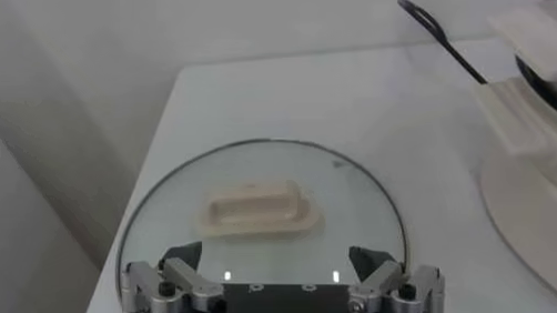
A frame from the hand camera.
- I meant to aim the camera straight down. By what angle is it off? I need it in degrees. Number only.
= 48
